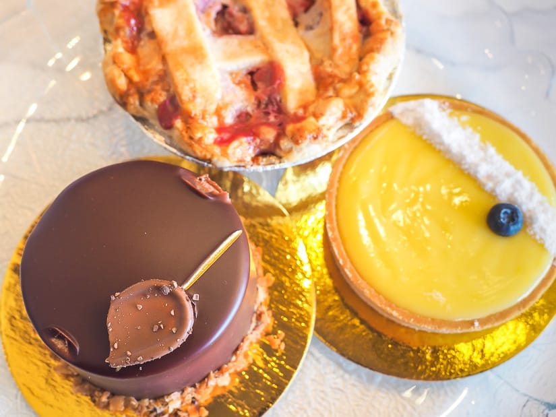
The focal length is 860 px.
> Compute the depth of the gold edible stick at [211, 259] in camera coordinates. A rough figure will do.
271 mm.
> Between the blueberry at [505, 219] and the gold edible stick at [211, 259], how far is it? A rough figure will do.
109 mm.
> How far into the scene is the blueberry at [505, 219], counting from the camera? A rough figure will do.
308 mm.
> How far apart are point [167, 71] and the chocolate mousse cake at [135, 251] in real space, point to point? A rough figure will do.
69 mm.
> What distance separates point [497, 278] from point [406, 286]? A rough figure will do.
34 mm.
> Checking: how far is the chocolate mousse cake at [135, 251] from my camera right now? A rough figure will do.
269 mm.
